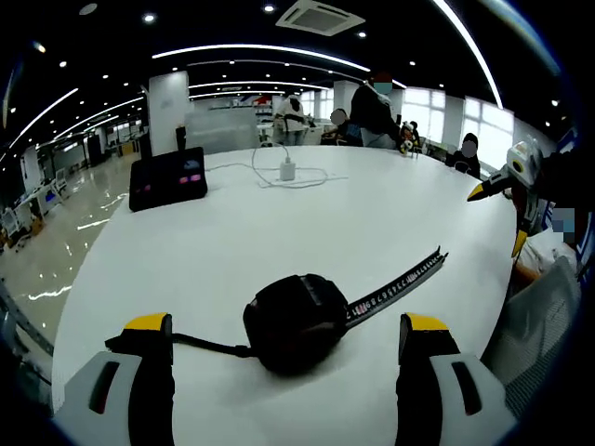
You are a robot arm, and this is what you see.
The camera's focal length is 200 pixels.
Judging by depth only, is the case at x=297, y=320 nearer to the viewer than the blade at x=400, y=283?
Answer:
yes
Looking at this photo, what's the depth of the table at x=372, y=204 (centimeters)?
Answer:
It's 46.2 cm away.
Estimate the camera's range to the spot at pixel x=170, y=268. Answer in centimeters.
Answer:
Estimated at 25.1 cm.
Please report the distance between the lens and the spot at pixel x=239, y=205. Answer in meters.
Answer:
The camera is 0.432 m from the spot at pixel x=239, y=205.
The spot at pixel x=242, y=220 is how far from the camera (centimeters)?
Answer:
Its depth is about 37.8 cm.
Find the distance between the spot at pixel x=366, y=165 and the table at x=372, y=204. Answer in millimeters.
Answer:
Approximately 438 mm.
